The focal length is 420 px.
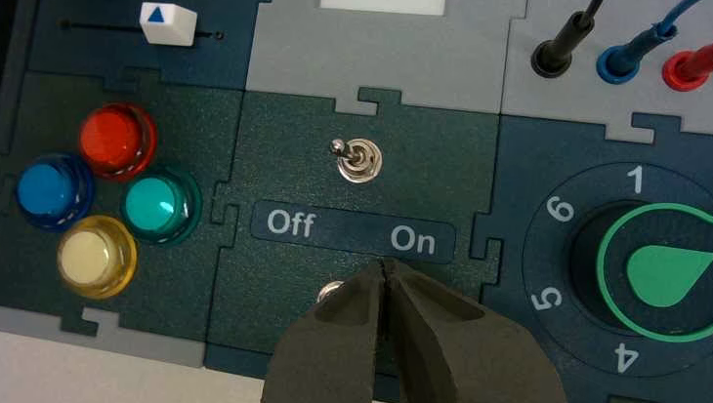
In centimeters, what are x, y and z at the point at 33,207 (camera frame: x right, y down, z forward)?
(-12.7, 0.2, 16.3)

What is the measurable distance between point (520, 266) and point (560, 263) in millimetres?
14

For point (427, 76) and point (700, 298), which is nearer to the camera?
point (700, 298)

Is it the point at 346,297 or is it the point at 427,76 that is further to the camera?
the point at 427,76

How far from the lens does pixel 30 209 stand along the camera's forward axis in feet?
0.536

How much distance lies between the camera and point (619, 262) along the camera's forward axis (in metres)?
0.126

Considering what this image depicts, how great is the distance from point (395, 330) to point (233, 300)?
2.72 inches

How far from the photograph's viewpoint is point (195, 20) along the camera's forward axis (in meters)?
0.169

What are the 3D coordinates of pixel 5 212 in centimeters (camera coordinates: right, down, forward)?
(-14.9, 0.5, 17.5)

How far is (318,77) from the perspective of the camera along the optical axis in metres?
0.164

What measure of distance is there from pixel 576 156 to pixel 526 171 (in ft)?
0.060

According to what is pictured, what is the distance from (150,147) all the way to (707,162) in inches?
8.16

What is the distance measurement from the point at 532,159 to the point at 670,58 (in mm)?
60

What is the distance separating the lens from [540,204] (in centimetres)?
14.9

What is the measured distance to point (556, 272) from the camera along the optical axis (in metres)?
0.146

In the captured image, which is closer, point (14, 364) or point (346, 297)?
point (346, 297)

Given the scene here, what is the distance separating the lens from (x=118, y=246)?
0.533 feet

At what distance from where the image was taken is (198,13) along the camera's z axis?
173 mm

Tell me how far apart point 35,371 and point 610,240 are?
22.0 cm

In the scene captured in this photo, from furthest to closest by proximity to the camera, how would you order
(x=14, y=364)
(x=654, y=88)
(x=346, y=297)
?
(x=14, y=364)
(x=654, y=88)
(x=346, y=297)

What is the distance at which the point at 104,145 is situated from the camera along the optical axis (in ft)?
0.532

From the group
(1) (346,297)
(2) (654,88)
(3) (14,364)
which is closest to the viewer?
(1) (346,297)

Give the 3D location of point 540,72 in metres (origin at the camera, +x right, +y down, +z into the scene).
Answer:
(0.068, -0.048, 0.152)
